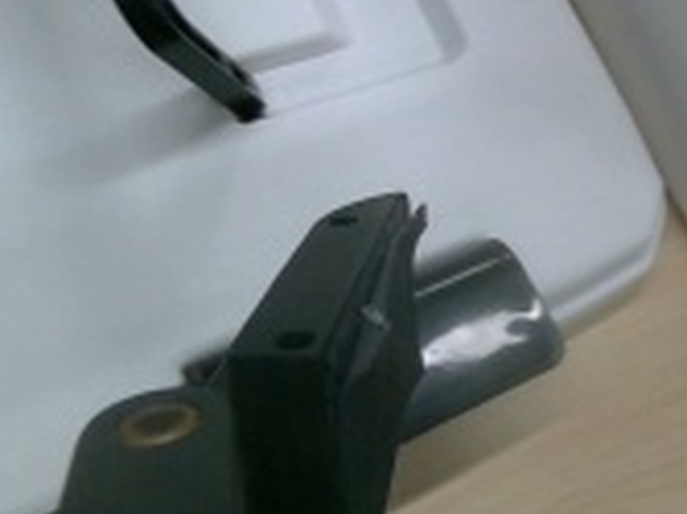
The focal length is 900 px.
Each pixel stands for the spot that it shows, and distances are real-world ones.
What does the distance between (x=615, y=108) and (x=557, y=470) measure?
0.090 m

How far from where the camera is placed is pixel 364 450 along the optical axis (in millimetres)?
82

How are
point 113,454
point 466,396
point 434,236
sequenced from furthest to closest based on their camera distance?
point 434,236
point 466,396
point 113,454

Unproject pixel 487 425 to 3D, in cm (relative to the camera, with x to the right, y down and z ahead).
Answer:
(3.4, 4.0, 21.0)

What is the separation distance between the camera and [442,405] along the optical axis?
0.169 m

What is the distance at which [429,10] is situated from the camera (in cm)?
21.6

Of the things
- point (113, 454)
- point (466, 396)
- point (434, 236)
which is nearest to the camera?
point (113, 454)

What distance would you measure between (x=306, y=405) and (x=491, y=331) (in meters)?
0.104

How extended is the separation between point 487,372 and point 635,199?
0.065m

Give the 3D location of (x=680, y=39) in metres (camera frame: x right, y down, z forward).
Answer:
(0.082, -0.053, 0.205)

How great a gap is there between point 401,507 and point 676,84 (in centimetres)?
12.1

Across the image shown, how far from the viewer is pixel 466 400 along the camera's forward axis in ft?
0.556

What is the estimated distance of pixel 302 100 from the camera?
0.202 metres

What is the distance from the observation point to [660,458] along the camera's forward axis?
213 mm

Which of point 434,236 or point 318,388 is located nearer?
point 318,388

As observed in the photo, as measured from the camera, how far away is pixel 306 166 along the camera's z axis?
196mm

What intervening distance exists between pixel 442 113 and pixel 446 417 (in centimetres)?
7.3

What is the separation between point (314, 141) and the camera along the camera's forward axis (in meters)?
0.198

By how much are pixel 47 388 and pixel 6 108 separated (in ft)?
0.185

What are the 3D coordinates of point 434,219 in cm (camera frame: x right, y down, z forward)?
(2.0, -0.8, 19.6)

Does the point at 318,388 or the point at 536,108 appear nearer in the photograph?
the point at 318,388

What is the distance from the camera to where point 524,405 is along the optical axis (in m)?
0.212
